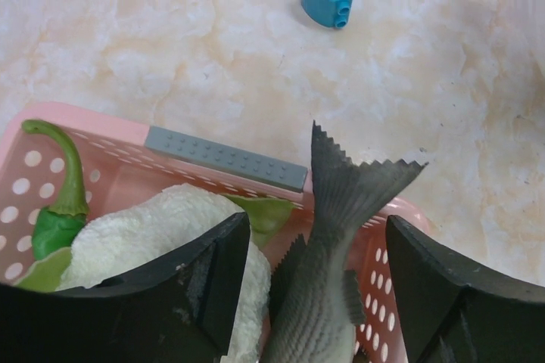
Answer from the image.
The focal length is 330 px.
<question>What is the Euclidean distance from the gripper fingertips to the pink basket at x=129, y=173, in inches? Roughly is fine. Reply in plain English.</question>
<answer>Straight-line range from the fingertips to the pink basket at x=129, y=173: 6 in.</answer>
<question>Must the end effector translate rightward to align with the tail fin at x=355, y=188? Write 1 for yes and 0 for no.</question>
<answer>1</answer>
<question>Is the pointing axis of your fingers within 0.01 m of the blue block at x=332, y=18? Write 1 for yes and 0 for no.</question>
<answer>0</answer>
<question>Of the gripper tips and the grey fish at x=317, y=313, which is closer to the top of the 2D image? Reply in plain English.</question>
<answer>The gripper tips are nearer the top of the 2D image than the grey fish at x=317, y=313.</answer>
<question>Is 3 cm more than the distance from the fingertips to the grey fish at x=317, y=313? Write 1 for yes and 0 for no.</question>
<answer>0</answer>
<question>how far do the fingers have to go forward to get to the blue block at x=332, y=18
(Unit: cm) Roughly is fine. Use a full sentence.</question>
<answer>The approach depth from the fingertips to the blue block at x=332, y=18 is about 17 cm.</answer>
